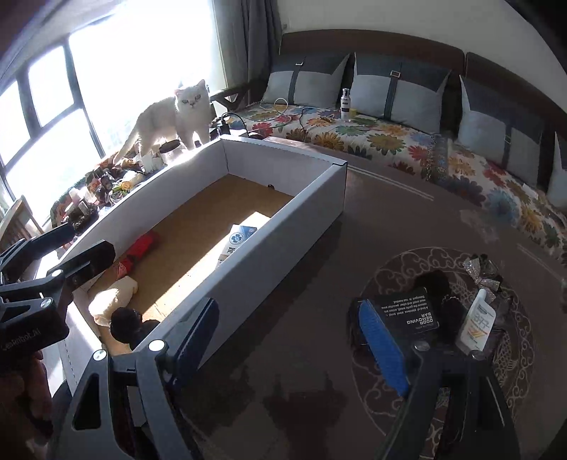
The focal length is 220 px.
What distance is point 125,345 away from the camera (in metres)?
0.23

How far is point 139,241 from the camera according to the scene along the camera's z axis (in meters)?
0.34

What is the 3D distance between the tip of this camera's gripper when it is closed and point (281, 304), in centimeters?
15.4

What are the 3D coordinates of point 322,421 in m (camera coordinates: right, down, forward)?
(0.037, 0.192, 0.173)

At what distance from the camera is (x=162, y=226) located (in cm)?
39.7

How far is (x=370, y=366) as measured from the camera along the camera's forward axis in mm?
210

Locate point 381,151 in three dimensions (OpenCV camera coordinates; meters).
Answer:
(0.347, -0.339, 0.706)

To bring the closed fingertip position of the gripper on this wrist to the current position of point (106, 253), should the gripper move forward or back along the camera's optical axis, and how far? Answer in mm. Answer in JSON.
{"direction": "back", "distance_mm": 36}

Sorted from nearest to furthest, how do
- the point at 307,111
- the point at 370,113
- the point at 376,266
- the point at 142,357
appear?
the point at 142,357 → the point at 376,266 → the point at 370,113 → the point at 307,111

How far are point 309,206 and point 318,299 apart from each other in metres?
0.12

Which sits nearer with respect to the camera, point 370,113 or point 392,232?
point 392,232

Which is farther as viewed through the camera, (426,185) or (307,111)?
(307,111)

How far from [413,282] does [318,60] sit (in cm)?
140.7

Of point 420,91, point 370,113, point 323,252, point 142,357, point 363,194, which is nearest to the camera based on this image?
point 142,357

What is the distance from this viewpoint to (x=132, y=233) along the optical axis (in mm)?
361

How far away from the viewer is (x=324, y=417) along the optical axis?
17.6 cm

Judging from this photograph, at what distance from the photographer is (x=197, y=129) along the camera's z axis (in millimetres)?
697

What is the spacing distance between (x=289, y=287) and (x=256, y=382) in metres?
0.13

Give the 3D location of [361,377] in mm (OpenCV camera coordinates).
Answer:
(84, 153, 202)

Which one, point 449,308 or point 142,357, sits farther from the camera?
point 449,308

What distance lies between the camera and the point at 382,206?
0.39 metres

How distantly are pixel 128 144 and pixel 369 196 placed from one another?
1.04m

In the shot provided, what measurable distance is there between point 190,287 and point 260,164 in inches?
10.60

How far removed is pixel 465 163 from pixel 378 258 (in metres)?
0.77

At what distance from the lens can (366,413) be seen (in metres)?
0.17

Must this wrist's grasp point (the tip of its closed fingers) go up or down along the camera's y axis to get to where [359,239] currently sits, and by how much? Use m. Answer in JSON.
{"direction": "up", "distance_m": 0.043}

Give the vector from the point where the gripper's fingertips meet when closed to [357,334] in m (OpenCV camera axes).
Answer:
(0.081, 0.071, 0.101)
